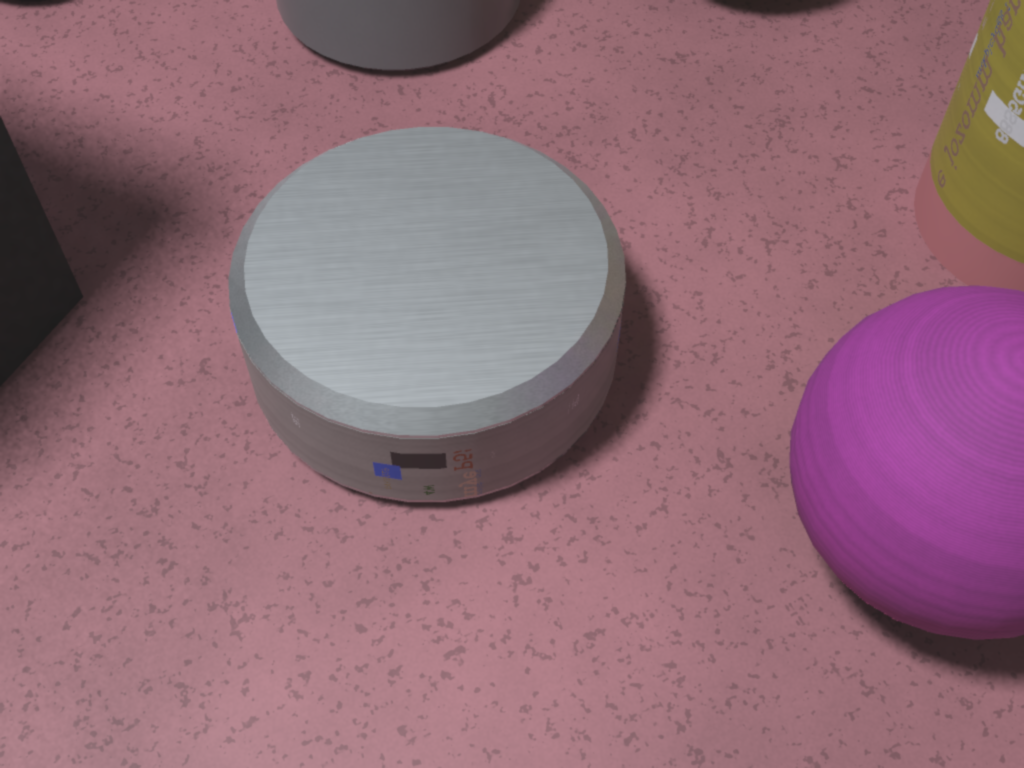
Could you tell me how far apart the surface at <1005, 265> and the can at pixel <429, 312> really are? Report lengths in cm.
13.9

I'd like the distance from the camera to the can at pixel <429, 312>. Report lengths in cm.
25.3

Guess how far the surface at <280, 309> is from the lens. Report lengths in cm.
25.3

